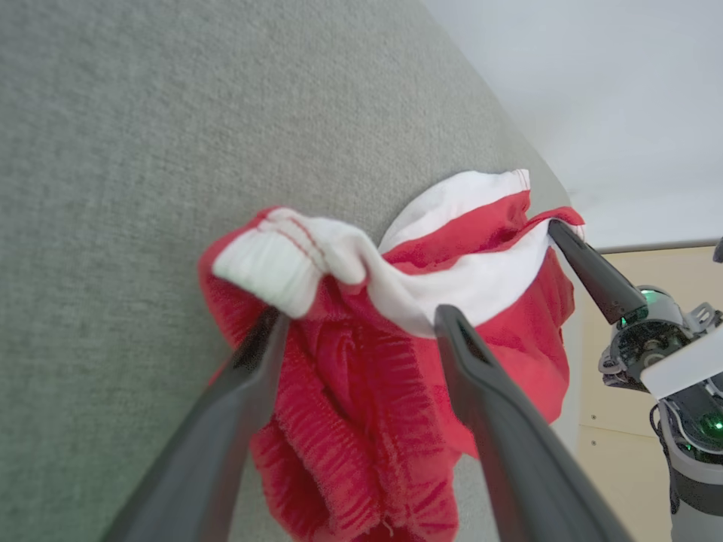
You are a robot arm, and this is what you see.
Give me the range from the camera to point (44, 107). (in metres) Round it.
It's roughly 0.09 metres from the lens.
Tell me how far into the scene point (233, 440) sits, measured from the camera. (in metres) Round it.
Somewhere near 0.07 metres.
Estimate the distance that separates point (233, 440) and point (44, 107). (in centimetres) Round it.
Close to 9 centimetres.
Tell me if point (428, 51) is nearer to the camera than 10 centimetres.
nope
